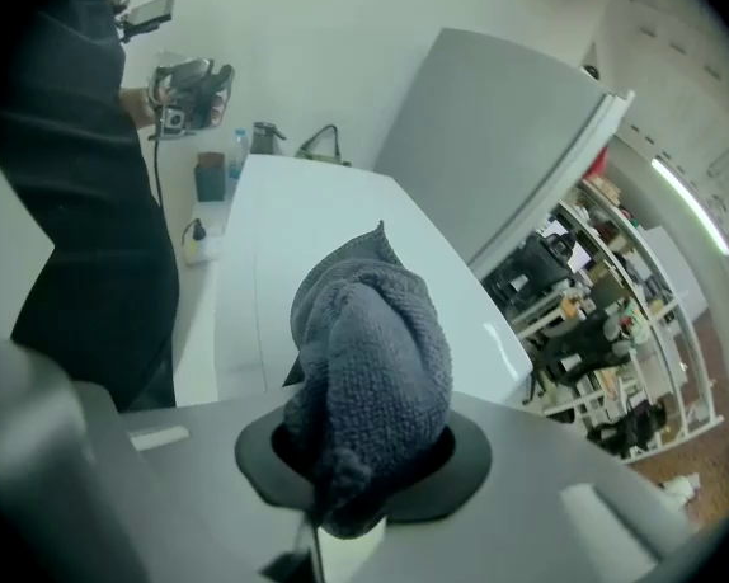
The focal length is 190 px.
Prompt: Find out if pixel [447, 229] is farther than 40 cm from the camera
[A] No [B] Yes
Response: [B]

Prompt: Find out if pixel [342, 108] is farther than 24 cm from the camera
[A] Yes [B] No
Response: [A]

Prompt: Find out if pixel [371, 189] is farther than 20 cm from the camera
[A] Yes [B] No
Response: [A]

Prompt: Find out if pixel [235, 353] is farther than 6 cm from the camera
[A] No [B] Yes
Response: [B]

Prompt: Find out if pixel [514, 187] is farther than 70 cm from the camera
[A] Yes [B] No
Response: [B]

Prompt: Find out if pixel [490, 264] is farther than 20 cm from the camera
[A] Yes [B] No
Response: [A]

